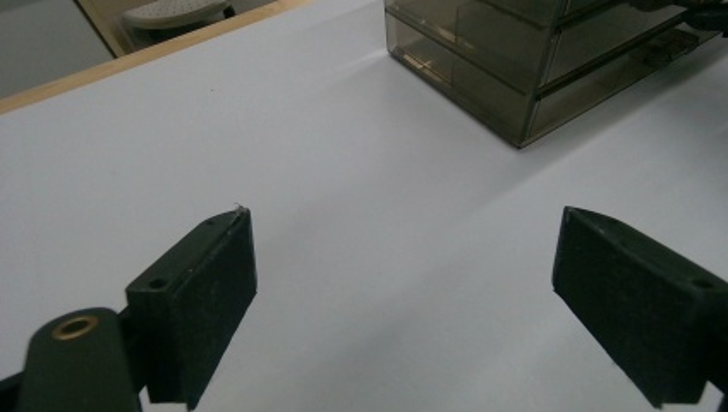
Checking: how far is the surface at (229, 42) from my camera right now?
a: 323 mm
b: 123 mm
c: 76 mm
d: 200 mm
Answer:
a: 323 mm
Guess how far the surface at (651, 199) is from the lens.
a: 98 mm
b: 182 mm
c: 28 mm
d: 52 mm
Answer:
b: 182 mm
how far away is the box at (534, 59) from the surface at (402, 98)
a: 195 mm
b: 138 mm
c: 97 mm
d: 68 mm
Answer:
c: 97 mm
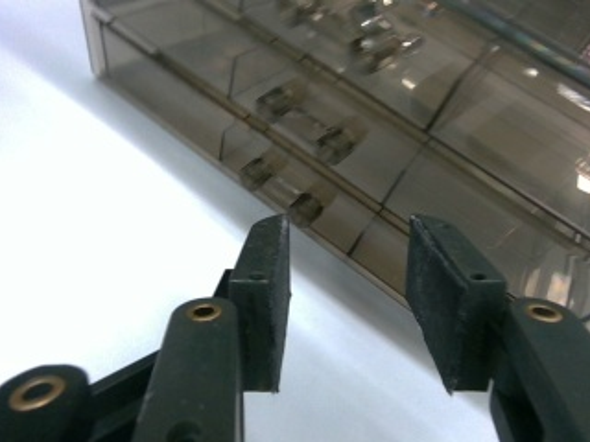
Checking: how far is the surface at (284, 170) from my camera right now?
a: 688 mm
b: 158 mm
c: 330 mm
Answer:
b: 158 mm
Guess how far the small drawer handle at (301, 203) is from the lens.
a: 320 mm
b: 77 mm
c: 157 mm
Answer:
c: 157 mm
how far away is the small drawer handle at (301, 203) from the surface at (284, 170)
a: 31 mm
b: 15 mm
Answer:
b: 15 mm
